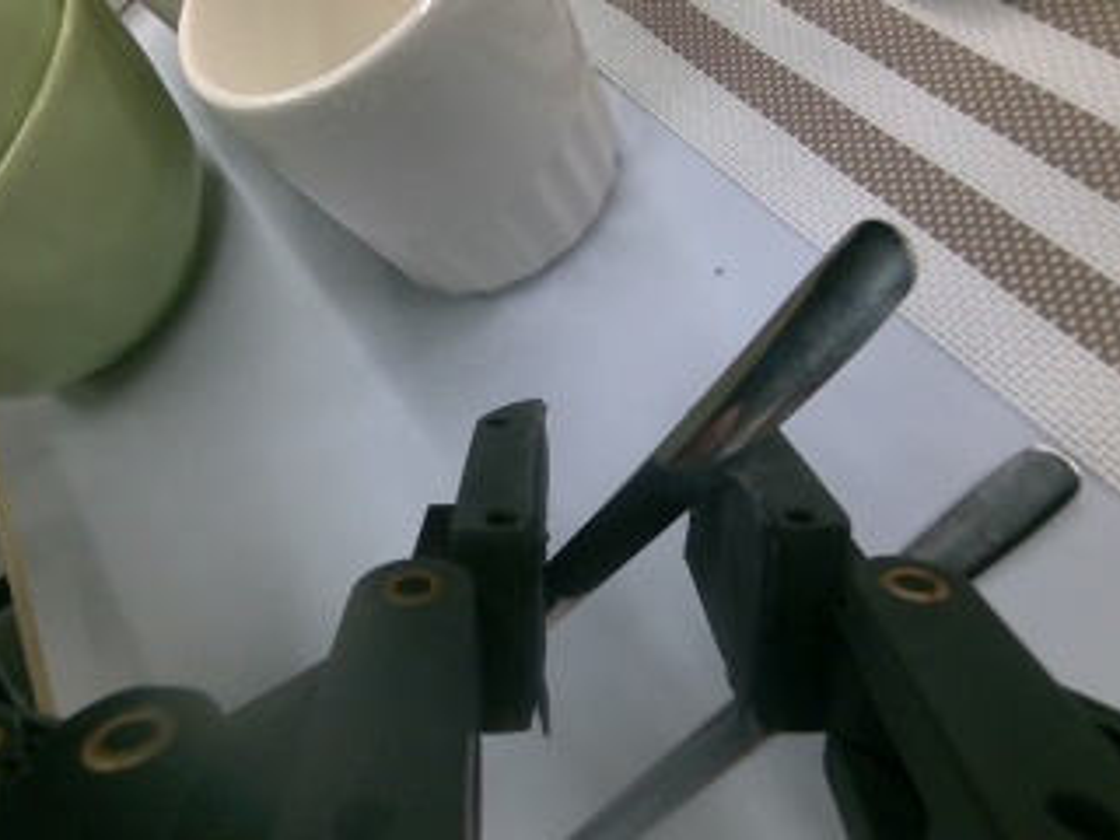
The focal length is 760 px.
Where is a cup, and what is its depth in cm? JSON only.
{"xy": [418, 106], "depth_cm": 11.9}
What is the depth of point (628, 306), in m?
0.157
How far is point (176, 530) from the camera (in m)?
0.186
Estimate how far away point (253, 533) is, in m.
0.176
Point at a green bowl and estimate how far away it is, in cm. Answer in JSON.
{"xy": [54, 274], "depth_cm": 16.6}
